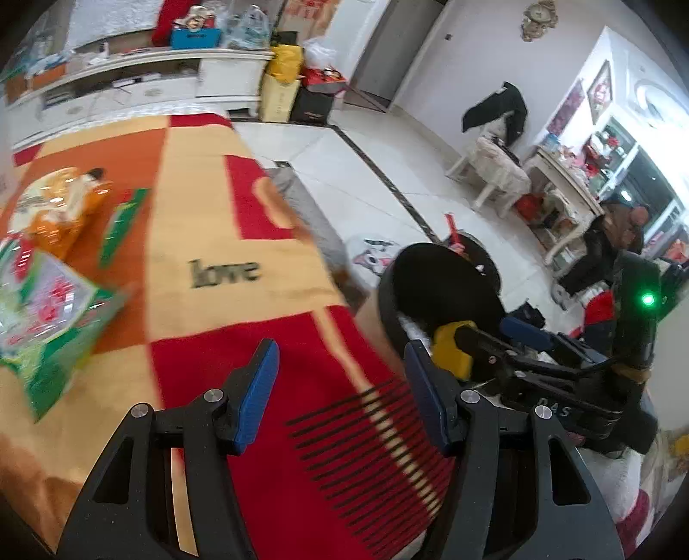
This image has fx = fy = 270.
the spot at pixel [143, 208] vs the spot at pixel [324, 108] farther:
the spot at pixel [324, 108]
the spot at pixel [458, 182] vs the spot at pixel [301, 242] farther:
the spot at pixel [458, 182]
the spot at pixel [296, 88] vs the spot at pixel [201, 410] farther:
the spot at pixel [296, 88]
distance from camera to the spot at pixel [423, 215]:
1.41 m
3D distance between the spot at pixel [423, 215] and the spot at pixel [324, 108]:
1.06 m
